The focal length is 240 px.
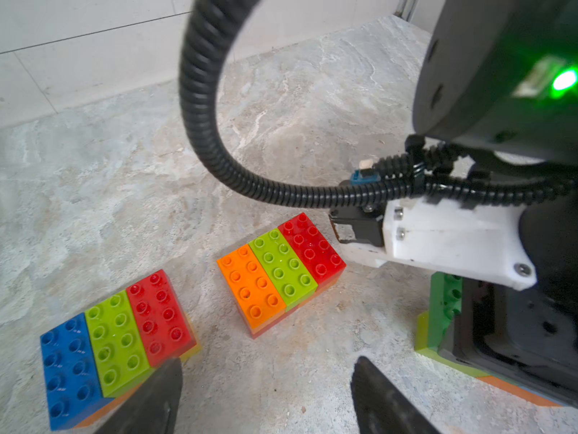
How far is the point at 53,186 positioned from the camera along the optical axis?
0.901 ft

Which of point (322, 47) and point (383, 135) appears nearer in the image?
point (383, 135)

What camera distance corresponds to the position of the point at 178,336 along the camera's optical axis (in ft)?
0.550

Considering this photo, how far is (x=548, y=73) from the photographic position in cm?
6.8

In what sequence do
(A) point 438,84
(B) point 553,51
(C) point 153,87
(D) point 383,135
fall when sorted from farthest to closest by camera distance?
(C) point 153,87
(D) point 383,135
(A) point 438,84
(B) point 553,51

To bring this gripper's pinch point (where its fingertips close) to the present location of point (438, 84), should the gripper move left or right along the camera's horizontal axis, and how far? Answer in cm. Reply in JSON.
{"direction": "right", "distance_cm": 6.1}

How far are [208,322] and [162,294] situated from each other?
0.049 metres

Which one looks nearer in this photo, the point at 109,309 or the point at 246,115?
the point at 109,309

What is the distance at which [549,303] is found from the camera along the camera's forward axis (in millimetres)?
127

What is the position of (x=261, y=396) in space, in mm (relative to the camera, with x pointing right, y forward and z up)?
(-22, 182, -131)

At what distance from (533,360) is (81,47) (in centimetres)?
57.0

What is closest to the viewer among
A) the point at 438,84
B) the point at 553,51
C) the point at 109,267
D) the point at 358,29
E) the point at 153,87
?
the point at 553,51

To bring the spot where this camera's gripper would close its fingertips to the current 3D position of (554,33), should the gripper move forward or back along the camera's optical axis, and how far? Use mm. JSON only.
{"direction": "back", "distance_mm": 30}

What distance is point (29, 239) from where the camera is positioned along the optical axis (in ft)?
0.773

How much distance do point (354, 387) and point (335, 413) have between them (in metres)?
0.121

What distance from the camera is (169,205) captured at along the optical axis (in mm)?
273

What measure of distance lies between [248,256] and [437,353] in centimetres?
16.1

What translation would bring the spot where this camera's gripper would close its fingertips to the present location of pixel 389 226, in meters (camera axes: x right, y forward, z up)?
(0.068, 0.060, 0.049)

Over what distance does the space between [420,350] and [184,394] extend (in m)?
0.193

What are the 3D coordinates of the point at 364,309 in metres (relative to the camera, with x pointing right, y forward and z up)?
(0.068, 0.227, -0.080)

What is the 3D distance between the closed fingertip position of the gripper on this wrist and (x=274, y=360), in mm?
120

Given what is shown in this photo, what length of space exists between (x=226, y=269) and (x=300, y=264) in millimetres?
63

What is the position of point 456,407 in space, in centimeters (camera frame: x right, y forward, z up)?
(12.7, 19.2, -13.6)

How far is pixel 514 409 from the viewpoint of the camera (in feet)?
0.644

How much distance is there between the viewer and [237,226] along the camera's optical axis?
26.4cm

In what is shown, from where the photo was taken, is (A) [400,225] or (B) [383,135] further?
(B) [383,135]

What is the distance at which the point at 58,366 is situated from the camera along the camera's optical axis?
0.149m
